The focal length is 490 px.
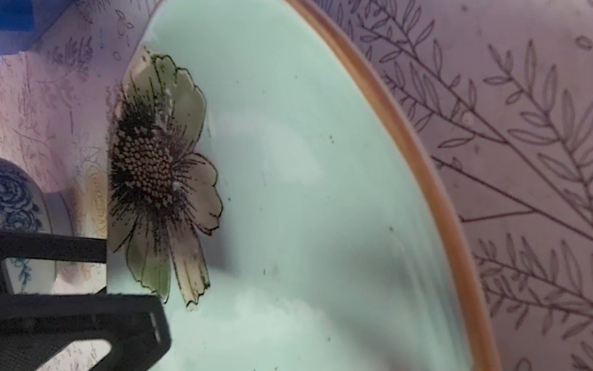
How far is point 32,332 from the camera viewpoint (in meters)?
0.130

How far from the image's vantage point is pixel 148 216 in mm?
193

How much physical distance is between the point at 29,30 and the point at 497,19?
0.283 meters

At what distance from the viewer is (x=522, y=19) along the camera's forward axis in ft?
0.294

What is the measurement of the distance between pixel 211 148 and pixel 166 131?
24mm

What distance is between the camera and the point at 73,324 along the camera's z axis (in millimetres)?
133

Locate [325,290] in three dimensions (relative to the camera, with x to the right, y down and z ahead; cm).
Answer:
(0.8, 2.6, 12.9)

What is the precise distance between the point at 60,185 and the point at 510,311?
12.27 inches

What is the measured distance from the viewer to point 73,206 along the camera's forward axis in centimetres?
32.5

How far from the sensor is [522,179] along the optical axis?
9.5 cm

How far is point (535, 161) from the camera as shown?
0.092 metres

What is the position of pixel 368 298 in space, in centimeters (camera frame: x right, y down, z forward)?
(1.8, 2.5, 11.6)

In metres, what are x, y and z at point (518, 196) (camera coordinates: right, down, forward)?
(0.045, 0.002, 0.096)

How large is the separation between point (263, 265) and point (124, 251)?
0.086m

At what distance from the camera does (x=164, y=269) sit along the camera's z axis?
0.628 ft

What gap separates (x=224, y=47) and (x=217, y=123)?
2.7cm

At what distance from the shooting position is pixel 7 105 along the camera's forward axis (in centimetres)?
42.1
